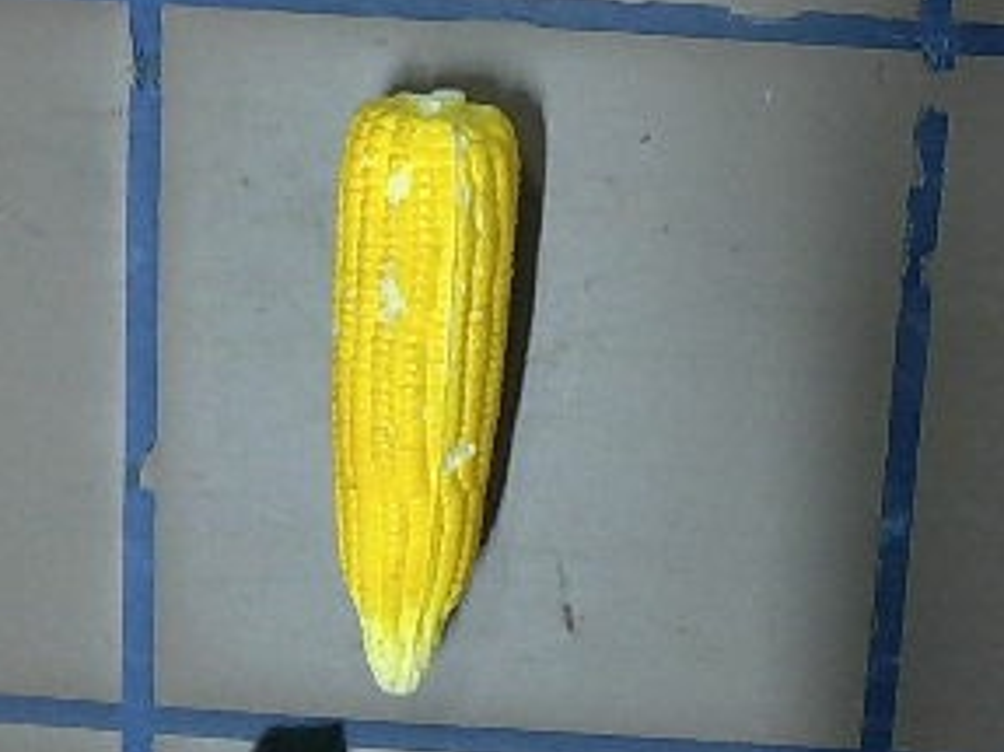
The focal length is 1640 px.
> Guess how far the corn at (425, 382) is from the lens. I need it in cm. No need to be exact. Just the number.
45
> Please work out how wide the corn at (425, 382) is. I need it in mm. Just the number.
46
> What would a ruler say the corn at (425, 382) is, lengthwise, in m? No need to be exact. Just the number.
0.18
